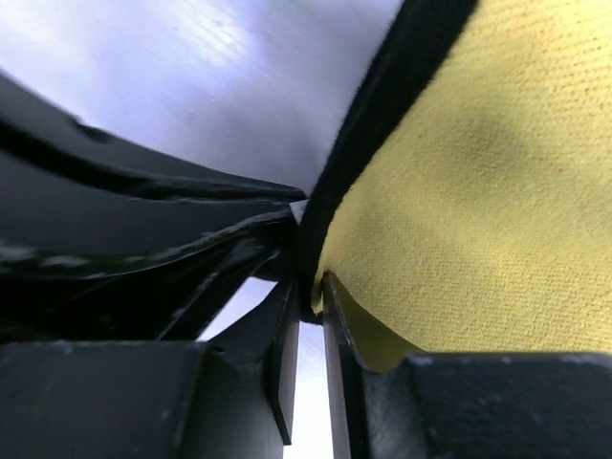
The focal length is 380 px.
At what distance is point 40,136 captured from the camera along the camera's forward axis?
0.224 ft

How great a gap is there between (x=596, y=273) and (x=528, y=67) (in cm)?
6.9

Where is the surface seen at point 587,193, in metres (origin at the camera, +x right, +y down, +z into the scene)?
(0.082, -0.013, 0.111)

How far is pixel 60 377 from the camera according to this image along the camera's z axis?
0.104ft

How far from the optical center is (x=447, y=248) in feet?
0.435

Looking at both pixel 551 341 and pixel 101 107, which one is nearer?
pixel 551 341

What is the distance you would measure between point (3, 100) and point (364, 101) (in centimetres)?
8.6

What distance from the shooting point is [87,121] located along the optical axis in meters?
0.167

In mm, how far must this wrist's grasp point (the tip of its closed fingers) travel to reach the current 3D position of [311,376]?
75

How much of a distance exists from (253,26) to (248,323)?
98 mm

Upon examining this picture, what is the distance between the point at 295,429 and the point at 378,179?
0.563ft

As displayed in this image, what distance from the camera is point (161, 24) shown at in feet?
0.445

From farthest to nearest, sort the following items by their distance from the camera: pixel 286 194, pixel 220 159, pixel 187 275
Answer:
pixel 220 159 → pixel 286 194 → pixel 187 275

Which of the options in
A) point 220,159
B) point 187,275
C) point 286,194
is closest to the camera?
point 187,275

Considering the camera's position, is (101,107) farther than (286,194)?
Yes

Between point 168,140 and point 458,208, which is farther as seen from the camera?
point 168,140

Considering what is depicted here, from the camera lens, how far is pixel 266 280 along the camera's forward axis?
0.512 feet

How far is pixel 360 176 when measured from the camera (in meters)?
0.125

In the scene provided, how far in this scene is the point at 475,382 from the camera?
3.2 cm

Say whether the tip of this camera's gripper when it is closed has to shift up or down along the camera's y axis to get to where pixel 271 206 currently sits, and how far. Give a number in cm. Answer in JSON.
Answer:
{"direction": "up", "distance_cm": 2.7}

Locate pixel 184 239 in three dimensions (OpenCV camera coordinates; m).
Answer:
(-0.029, 0.001, 0.084)

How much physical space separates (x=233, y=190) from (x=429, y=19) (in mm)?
72

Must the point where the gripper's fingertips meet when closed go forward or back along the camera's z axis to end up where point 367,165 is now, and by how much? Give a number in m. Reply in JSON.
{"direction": "back", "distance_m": 0.026}

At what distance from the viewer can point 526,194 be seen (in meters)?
0.117

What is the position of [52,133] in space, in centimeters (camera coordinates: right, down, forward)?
(-5.1, -2.0, 7.3)

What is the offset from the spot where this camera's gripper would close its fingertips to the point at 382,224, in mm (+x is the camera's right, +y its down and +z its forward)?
(26, -22, -14)

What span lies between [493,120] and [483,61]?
0.017 metres
